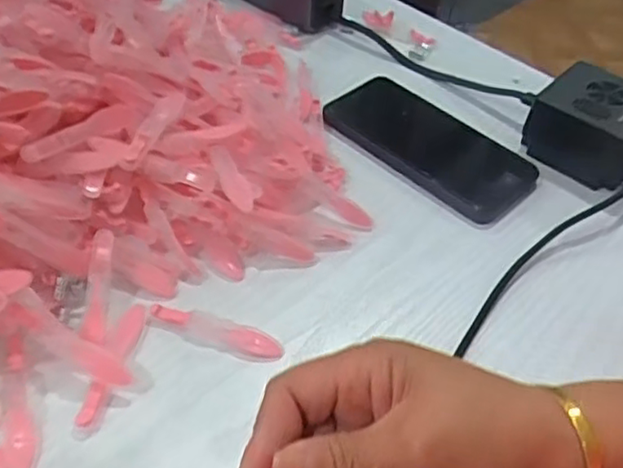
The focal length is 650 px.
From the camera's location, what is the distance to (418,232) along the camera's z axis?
1.424 feet

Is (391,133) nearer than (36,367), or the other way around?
(36,367)

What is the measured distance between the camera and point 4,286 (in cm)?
33.8

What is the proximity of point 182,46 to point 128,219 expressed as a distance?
0.188 m

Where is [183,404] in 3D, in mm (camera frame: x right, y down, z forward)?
(-67, 89, 342)

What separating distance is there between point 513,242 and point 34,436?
1.001ft

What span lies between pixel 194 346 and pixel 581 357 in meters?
0.217

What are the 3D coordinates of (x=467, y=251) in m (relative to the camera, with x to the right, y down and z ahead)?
(0.102, 0.012, 0.423)

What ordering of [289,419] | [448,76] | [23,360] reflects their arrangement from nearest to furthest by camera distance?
[289,419], [23,360], [448,76]

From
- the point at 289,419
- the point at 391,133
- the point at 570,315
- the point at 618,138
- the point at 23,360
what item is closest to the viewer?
the point at 289,419

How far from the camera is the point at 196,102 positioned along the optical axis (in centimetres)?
46.6

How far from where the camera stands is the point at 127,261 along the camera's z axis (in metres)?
0.390

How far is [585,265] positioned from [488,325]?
94 millimetres

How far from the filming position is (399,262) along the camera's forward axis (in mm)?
414

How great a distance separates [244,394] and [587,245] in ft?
0.825

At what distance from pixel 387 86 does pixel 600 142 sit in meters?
0.171

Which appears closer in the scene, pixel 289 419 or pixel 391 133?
pixel 289 419

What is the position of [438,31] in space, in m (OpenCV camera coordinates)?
(0.118, -0.189, 0.603)

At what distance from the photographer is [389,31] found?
0.592 metres

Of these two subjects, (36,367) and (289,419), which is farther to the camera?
(36,367)

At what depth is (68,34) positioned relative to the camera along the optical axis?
1.435 feet

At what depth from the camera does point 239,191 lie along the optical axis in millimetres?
398

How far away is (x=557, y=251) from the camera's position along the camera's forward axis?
0.427m
